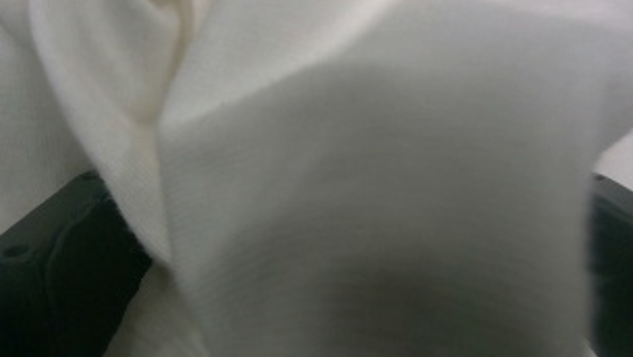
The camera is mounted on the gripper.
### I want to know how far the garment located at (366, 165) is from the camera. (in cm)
7.5 cm

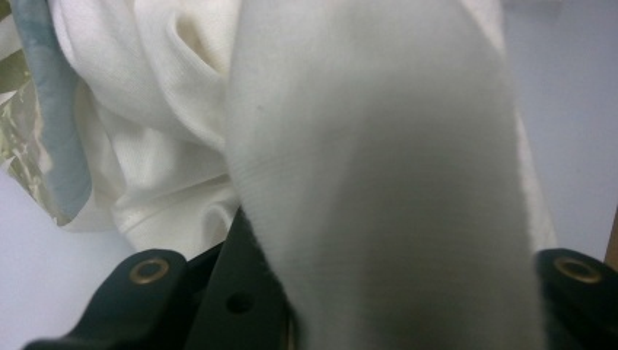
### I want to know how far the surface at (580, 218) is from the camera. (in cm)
14.2 cm

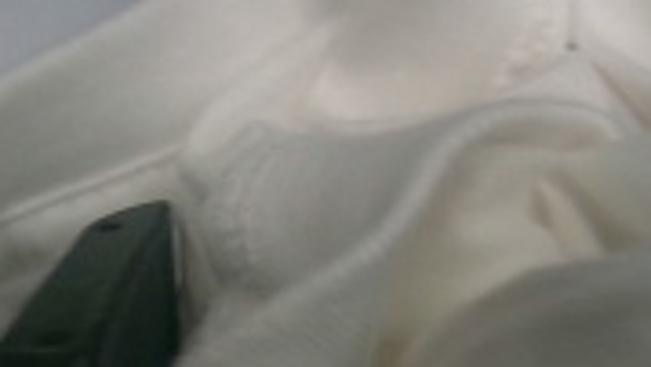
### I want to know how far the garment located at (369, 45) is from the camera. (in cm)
10.6 cm

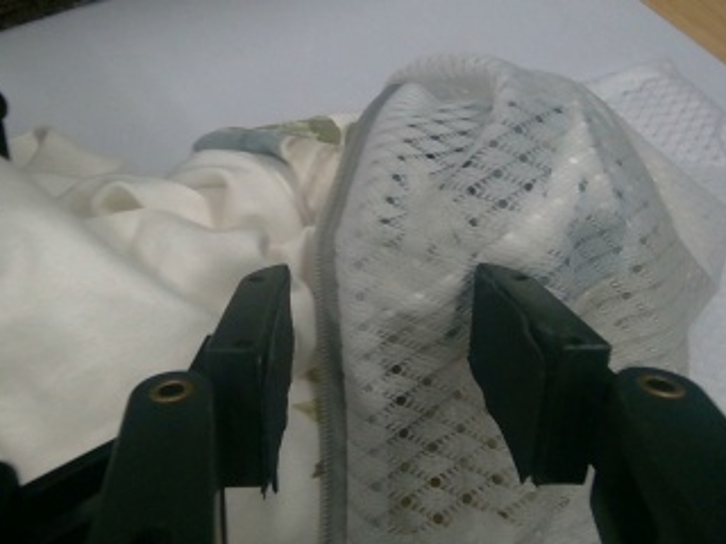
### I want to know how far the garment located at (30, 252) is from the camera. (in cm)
10.5 cm

